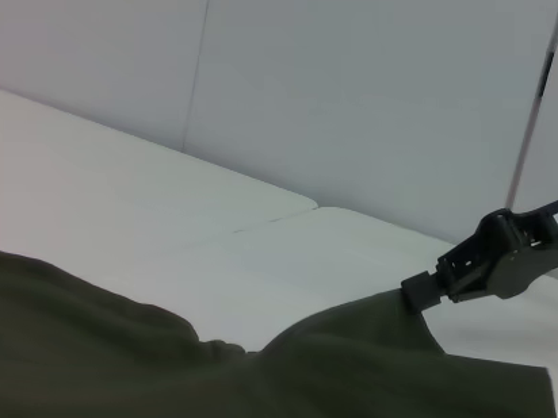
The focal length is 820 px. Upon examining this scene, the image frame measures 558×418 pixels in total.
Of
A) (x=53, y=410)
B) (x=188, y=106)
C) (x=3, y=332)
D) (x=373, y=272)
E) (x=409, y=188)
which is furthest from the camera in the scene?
(x=188, y=106)

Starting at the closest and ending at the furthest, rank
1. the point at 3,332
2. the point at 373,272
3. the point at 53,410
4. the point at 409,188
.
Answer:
the point at 53,410 < the point at 3,332 < the point at 373,272 < the point at 409,188

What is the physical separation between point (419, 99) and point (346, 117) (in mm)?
86

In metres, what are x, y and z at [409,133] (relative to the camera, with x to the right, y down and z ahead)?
(0.136, -0.079, 0.851)

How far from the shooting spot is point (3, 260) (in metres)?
0.54

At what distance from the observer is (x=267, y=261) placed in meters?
0.67

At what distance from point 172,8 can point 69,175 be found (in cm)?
28.1

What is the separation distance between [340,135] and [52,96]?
414mm

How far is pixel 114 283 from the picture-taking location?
1.855 feet

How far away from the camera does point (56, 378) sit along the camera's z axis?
41.9cm

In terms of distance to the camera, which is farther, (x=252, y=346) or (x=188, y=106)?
(x=188, y=106)

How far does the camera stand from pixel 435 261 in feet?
2.49

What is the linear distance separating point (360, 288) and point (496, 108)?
26.5cm

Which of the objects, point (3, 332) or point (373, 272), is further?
point (373, 272)

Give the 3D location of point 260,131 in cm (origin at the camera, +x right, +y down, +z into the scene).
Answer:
(-2.1, -8.9, 94.5)

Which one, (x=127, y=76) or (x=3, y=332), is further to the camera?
(x=127, y=76)

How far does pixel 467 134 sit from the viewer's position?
820 millimetres

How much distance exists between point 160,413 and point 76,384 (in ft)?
0.14

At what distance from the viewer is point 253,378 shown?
444mm

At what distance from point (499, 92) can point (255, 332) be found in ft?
1.31

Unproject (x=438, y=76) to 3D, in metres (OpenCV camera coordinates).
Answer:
(0.161, -0.135, 0.827)

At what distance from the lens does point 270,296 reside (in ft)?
1.96

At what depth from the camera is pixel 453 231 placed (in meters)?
0.84
